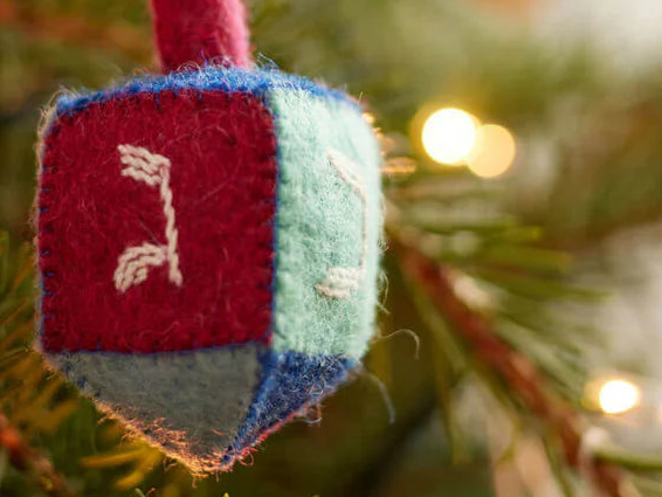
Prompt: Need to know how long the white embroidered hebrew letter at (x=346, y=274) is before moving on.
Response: close to 2.4 centimetres

